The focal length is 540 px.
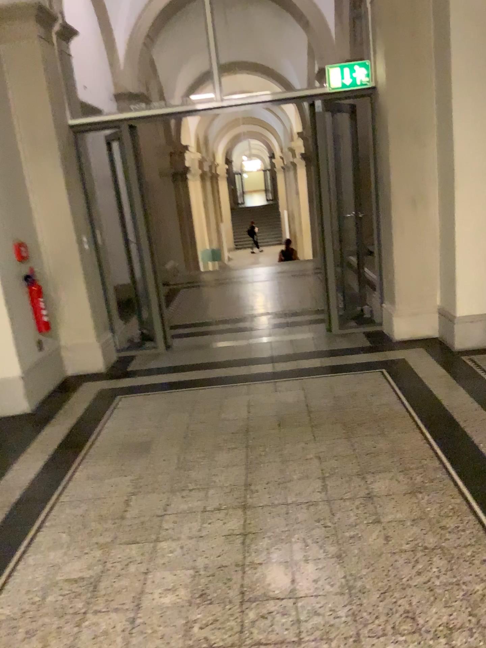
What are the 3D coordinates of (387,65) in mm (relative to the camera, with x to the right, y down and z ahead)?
(1170, -2020, 4336)

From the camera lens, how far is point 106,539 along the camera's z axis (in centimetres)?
247

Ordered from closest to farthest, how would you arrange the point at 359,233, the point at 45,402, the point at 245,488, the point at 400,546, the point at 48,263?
1. the point at 400,546
2. the point at 245,488
3. the point at 45,402
4. the point at 48,263
5. the point at 359,233

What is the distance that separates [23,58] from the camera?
424cm

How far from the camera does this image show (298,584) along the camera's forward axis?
2062mm

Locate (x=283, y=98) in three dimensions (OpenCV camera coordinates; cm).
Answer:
(36, -189, 468)

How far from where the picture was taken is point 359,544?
7.40 ft

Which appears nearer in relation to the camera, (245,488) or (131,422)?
(245,488)

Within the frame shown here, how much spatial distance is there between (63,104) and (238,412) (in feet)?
9.67

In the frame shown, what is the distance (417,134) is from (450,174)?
0.47 m

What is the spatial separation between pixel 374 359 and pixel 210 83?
109 inches

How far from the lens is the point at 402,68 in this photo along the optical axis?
4.28 m

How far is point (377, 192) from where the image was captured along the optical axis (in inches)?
186

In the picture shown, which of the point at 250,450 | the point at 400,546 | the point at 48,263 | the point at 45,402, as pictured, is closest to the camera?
the point at 400,546

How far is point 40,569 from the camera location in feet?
7.62

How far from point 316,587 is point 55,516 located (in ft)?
4.56

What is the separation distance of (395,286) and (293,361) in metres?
1.12

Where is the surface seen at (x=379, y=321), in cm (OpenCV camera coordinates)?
(126, 4, 491)

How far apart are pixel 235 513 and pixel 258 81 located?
3.83m

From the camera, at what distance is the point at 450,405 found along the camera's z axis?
3404 millimetres

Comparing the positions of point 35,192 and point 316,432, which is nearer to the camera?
point 316,432

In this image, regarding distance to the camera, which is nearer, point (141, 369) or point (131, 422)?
point (131, 422)

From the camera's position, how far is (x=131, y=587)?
2.15m
